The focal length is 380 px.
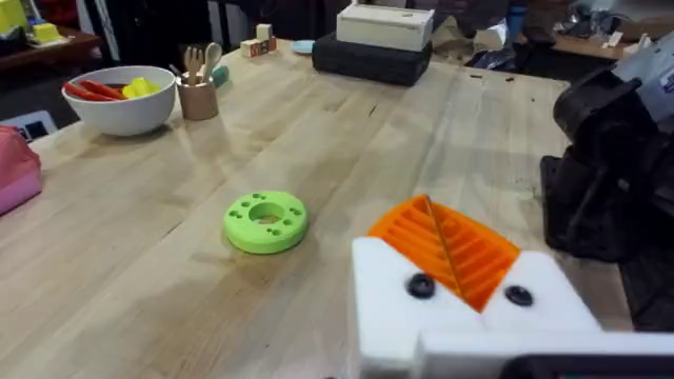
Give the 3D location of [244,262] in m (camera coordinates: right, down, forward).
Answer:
(-0.089, 0.069, 0.382)

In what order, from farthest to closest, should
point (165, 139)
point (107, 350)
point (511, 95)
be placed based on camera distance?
point (511, 95) → point (165, 139) → point (107, 350)

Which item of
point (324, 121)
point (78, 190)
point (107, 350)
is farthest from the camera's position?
point (324, 121)

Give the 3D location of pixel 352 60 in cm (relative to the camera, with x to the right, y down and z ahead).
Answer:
(3.8, -27.6, 79.8)

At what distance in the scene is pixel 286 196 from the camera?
43.8 cm

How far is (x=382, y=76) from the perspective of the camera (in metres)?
0.791

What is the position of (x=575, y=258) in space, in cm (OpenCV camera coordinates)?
(25.0, 6.7, 39.8)

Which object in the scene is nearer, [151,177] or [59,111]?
[151,177]

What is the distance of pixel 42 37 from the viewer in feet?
4.340

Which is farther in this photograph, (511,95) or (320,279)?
(511,95)

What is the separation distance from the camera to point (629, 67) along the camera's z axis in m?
0.360

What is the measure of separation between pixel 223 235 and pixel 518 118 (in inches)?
21.49

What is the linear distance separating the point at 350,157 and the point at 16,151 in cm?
40.5

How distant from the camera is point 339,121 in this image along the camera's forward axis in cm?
64.8

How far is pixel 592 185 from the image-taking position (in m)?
0.387

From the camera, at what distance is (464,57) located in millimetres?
1472

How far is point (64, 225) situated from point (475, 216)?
0.462 m

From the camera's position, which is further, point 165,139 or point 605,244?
point 165,139

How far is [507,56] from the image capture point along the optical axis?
149.5 cm

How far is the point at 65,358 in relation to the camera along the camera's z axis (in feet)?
0.972

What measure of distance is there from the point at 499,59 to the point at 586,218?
1.252 meters

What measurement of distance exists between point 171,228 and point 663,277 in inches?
19.26

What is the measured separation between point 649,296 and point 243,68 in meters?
0.792
